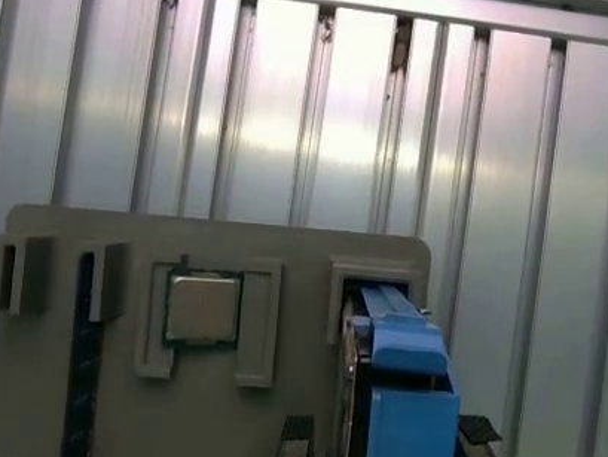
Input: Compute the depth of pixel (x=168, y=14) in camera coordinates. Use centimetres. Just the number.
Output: 30.6
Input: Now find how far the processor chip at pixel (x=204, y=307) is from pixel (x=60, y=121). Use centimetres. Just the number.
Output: 12.1
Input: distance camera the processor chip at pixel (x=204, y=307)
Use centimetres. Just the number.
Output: 28.3
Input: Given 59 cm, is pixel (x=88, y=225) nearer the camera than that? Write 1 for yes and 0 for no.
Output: 1
